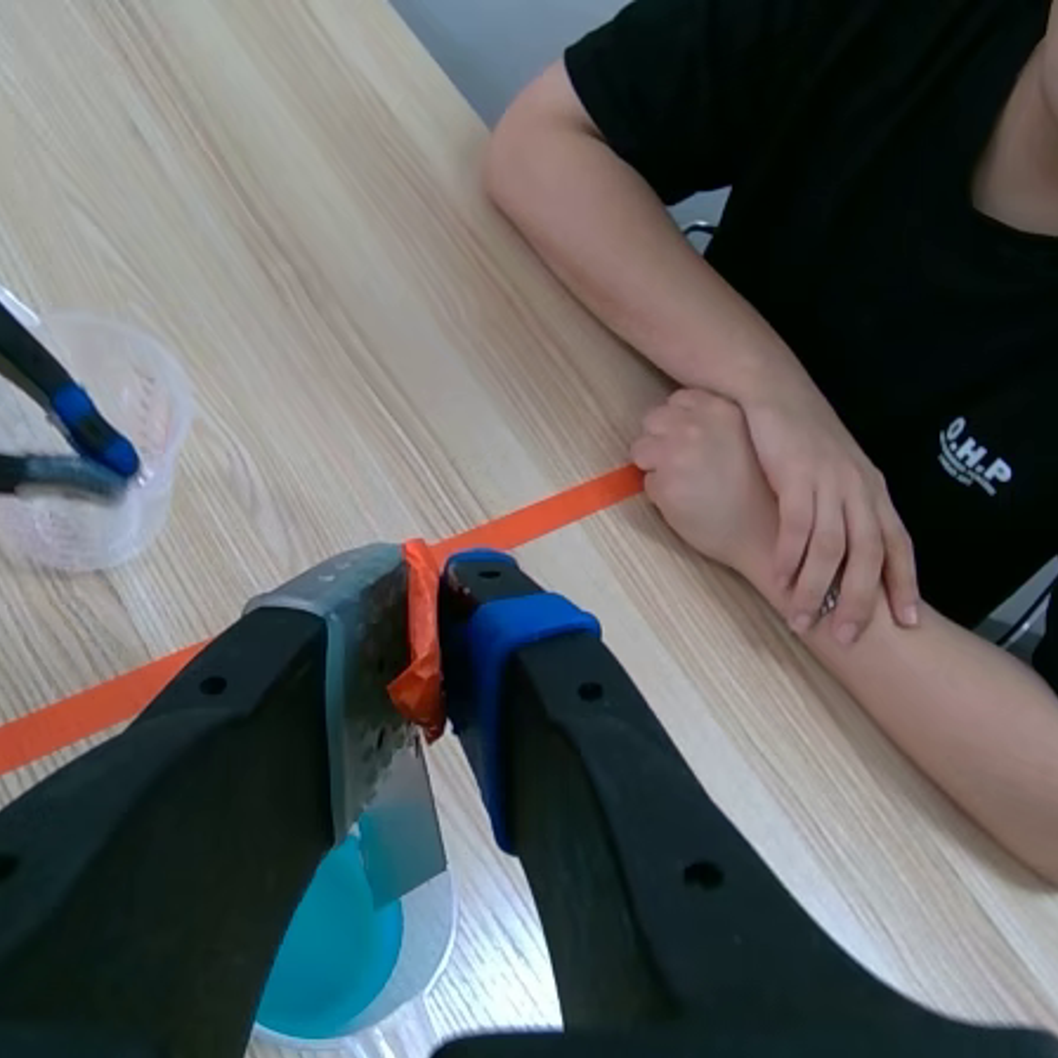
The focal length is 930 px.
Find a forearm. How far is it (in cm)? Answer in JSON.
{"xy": [582, 206], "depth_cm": 59.1}
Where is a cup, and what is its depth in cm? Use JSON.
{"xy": [131, 376], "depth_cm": 41.6}
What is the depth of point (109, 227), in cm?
53.1
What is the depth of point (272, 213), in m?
0.581
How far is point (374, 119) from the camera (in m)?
0.658
